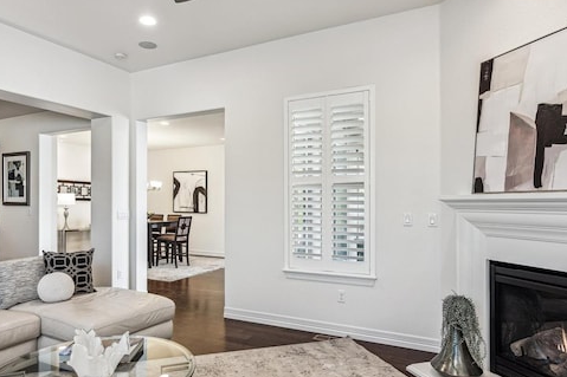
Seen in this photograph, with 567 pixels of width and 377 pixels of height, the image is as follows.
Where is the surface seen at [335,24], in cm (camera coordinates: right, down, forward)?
(49, -159, 387)

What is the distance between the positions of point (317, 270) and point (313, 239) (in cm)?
31

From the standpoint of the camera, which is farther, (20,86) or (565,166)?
(20,86)

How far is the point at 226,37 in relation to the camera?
4.03 m

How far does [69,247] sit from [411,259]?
6.52 meters

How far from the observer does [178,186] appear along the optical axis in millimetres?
9847

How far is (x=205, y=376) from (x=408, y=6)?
352 centimetres

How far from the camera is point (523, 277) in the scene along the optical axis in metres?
2.73

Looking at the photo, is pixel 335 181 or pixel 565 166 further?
pixel 335 181

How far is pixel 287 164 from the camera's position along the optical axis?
4.06 m

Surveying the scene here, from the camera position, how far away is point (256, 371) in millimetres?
2948

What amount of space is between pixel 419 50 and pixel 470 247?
1781 millimetres

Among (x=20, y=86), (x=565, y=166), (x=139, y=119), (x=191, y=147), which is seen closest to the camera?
(x=565, y=166)

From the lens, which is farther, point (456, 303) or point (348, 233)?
point (348, 233)

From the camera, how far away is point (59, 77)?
4067 mm

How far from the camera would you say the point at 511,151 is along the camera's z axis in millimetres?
2790

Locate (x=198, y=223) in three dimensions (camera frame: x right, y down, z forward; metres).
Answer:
(-2.14, 0.89, 9.57)

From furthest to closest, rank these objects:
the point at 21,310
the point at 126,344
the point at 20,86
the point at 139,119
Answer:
1. the point at 139,119
2. the point at 20,86
3. the point at 21,310
4. the point at 126,344

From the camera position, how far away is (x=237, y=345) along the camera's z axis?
351 cm

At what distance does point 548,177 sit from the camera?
2.53 metres

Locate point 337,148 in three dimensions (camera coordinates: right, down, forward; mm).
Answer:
(518, -387, 3860)

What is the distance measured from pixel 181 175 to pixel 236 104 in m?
5.87

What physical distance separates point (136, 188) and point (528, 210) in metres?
4.13
